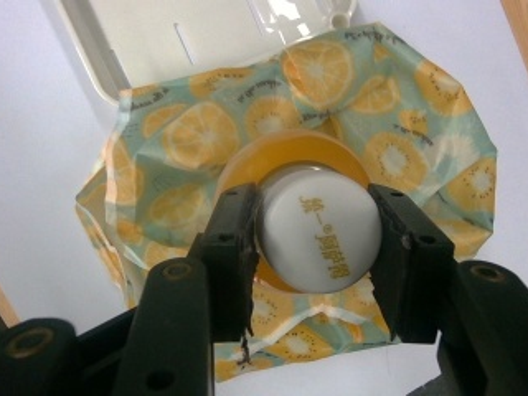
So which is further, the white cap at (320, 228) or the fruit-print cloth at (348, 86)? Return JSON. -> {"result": "fruit-print cloth"}
